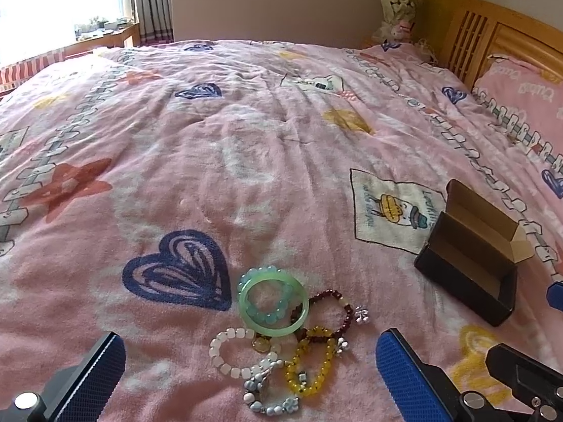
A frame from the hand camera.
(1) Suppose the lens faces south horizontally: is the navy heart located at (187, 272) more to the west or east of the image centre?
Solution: east
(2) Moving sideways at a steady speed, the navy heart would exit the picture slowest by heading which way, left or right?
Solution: right
